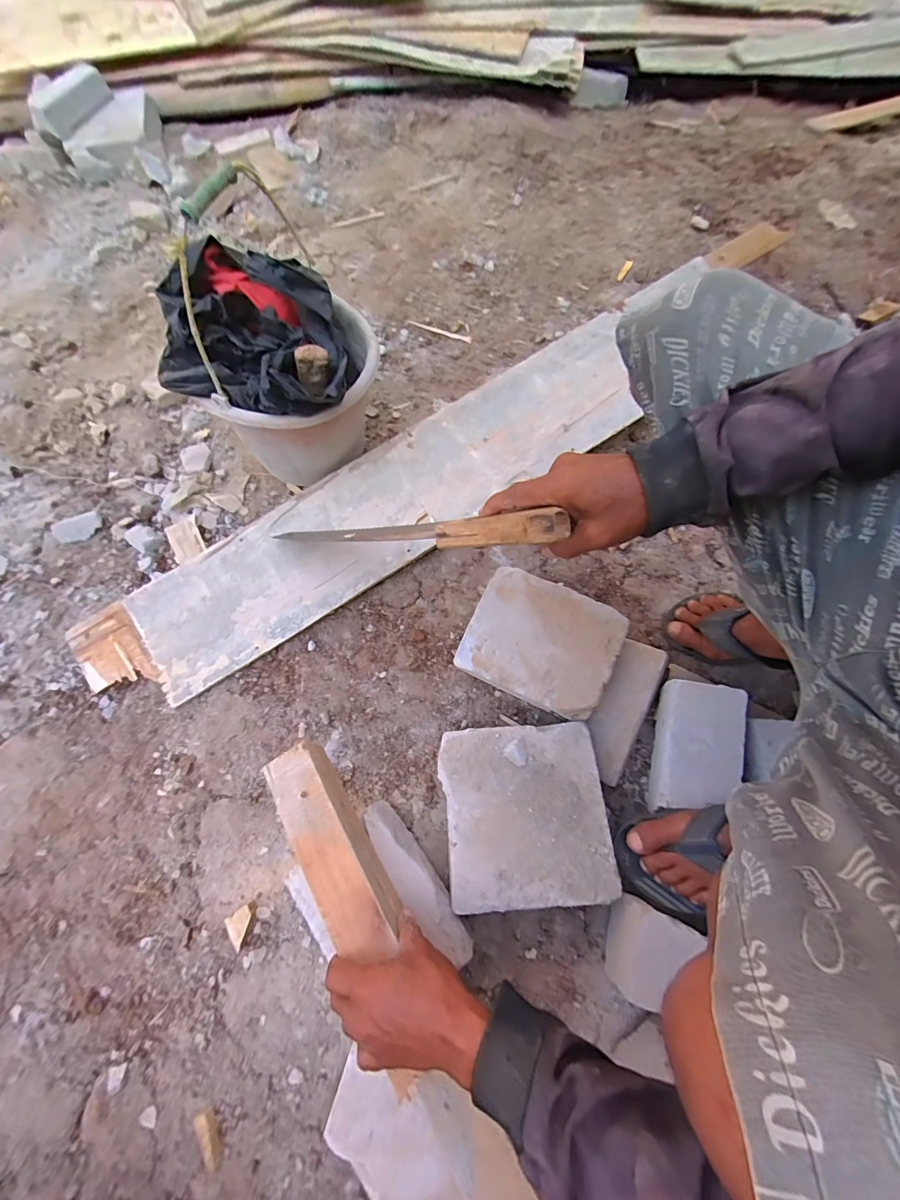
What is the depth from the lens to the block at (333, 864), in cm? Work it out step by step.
Opposite edges: (292, 747), (383, 957)
Physical span across the line of sight ≈ 25.2 cm
Span in the image = √((383 − 292)² + (957 − 747)²) = 229 px
Focal length ≈ 420 px
Distance = focal length × physical span / span in the image = 420 × 25.2 / 229 = 46.2 cm
